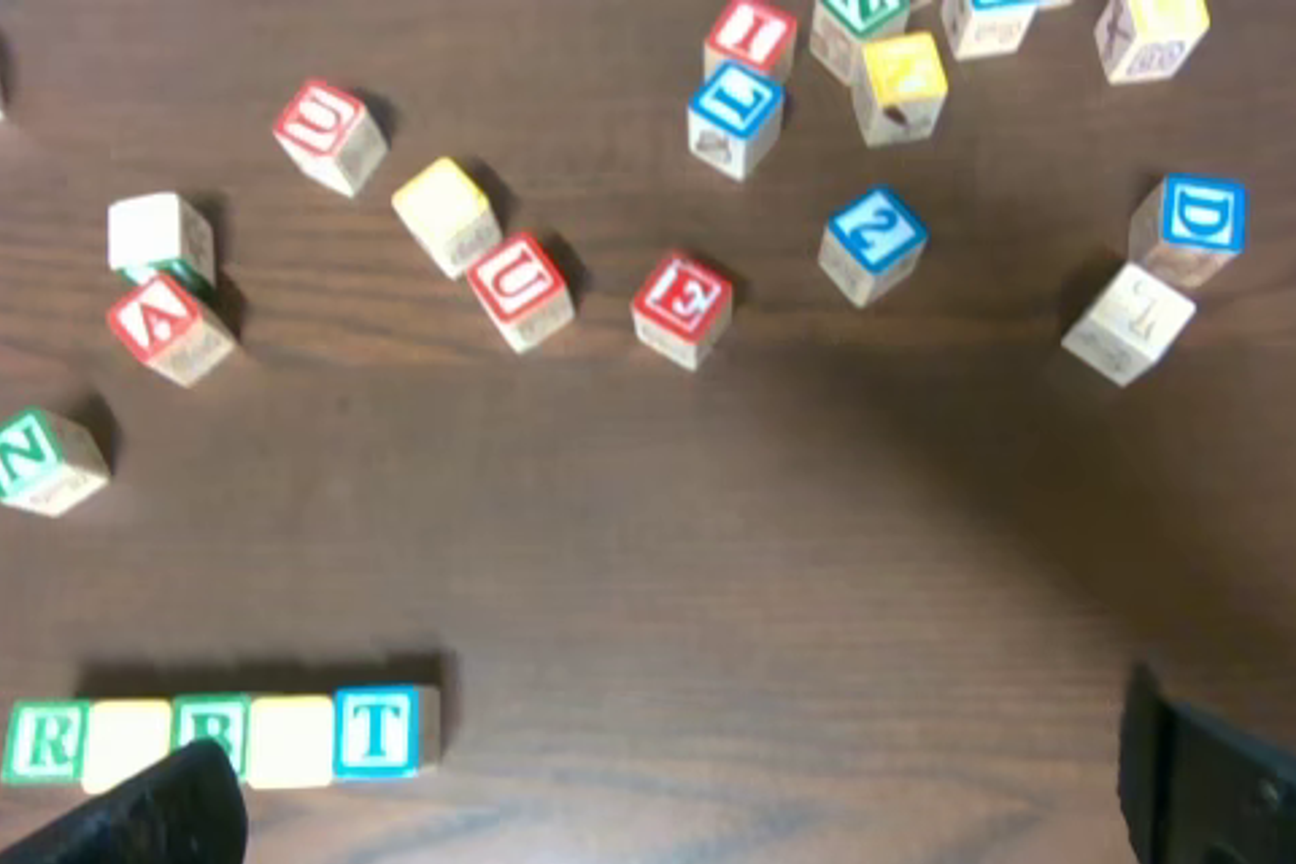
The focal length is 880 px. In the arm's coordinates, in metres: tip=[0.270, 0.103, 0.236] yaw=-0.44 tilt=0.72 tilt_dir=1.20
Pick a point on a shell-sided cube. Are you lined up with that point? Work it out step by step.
Shell-sided cube: pixel (1132, 325)
Where the gripper would land if lowered straight down: (703, 763)
Offset right in the image ≈ 0.164 m
Offset up in the image ≈ 0.161 m
Image right, in the arm's axes = (cos(yaw), sin(yaw)) = (cos(-0.44), sin(-0.44)) = (0.905, -0.426)
Image up, in the arm's axes = (-sin(yaw), cos(yaw)) = (0.426, 0.905)
Move = offset right · image right + offset up · image up = 0.164 · (0.905, -0.426) + 0.161 · (0.426, 0.905) = (0.217, 0.076) m
New position = tip + move = (0.270, 0.103) + (0.217, 0.076) = (0.487, 0.179) m
Length of the move = √(0.217² + 0.076²) = 0.230 m
Lined up (within 0.02 m)? 0.230 ≥ 0.02, so no
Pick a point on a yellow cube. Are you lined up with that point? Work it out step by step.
Yellow cube: pixel (290, 727)
Where the gripper would land if lowered straight down: (703, 763)
Offset right in the image ≈ -0.146 m
Offset up in the image ≈ 0.011 m
Image right, in the arm's axes = (cos(yaw), sin(yaw)) = (cos(-0.44), sin(-0.44)) = (0.905, -0.426)
Image up, in the arm's axes = (-sin(yaw), cos(yaw)) = (0.426, 0.905)
Move = offset right · image right + offset up · image up = -0.146 · (0.905, -0.426) + 0.011 · (0.426, 0.905) = (-0.127, 0.072) m
New position = tip + move = (0.270, 0.103) + (-0.127, 0.072) = (0.143, 0.175) m
Length of the move = √((-0.127)² + 0.072²) = 0.146 m
Lined up (within 0.02 m)? 0.146 ≥ 0.02, so no
